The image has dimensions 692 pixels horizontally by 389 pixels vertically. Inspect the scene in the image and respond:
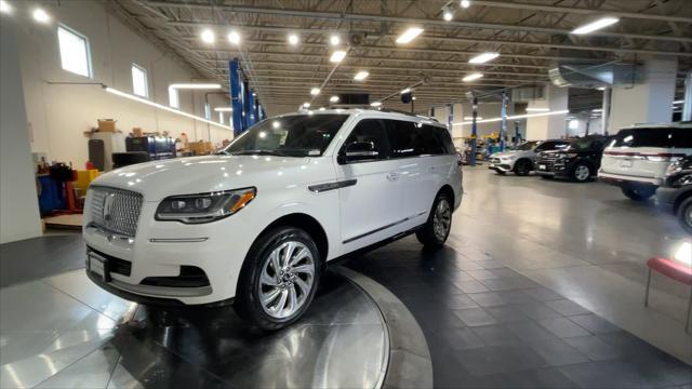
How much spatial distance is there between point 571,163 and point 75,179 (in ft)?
47.1

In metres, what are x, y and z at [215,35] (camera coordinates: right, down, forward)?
(-4.13, -5.06, 11.51)

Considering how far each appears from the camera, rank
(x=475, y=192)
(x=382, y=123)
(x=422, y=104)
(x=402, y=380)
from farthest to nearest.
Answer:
(x=422, y=104)
(x=475, y=192)
(x=382, y=123)
(x=402, y=380)

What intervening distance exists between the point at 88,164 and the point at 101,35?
14.2 ft

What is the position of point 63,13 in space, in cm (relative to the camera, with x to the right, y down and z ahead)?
(-678, -434, 870)

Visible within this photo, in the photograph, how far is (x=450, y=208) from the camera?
5027 millimetres

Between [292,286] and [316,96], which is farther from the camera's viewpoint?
[316,96]

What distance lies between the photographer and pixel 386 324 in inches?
111

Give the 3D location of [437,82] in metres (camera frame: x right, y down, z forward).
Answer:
(5.21, -6.38, 20.67)

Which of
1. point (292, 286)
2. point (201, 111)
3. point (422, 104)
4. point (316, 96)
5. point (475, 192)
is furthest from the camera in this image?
point (422, 104)

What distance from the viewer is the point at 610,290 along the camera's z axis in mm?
3592

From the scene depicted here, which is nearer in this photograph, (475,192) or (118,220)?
(118,220)

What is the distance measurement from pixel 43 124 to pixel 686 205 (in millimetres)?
12489

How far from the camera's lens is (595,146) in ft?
40.9

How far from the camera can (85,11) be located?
9.65 meters

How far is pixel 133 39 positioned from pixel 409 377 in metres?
14.4

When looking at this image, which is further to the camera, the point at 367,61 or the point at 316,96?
the point at 316,96

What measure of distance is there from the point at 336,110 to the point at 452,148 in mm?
2284

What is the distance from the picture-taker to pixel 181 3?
874cm

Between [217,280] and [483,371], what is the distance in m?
1.75

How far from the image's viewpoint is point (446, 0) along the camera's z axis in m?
8.87

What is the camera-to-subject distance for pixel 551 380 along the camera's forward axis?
2.20 m

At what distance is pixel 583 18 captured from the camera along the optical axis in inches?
465
